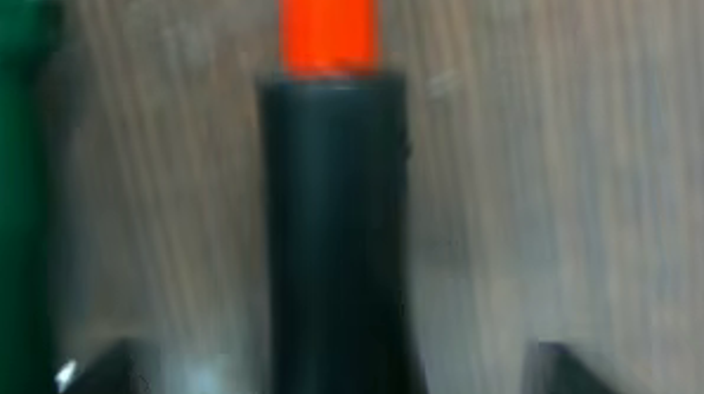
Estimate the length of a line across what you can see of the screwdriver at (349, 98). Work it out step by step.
Physical size ~ 1.7 cm
Edge pixels: (258, 100), (405, 98)
Apparent size = sqrt((405 - 258)**2 + (100 - 98)**2) = 147 px
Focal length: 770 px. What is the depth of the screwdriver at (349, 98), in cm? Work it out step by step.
Depth = focal length * physical size / apparent size = 770 * 1.7 / 147 = 8.9 cm
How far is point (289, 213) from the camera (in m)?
0.086
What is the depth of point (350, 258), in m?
0.085
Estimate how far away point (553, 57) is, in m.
0.108
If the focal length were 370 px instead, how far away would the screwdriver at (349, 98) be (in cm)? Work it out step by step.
Depth = focal length * physical size / apparent size = 370 * 1.7 / 147 = 4.3 cm
